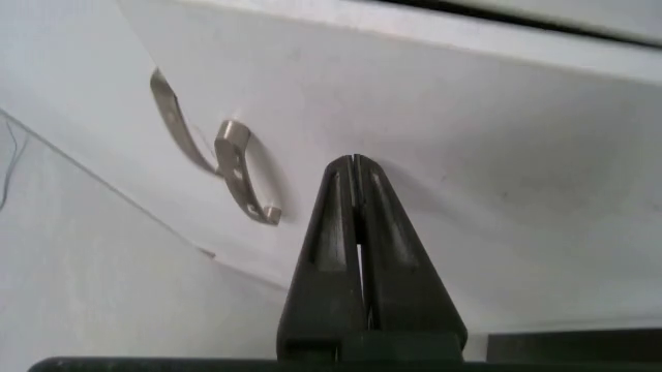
How far is the point at (x=53, y=347) from where the picture was taken? No need to be exact. Answer: 79cm from the camera.
Say the depth of the point at (x=18, y=314). No need to be exact. Answer: I'd say 83cm.
Can you estimate how far the point at (x=18, y=314) is from the point at (x=53, y=347)? No need to be exact. Answer: They're about 13cm apart.
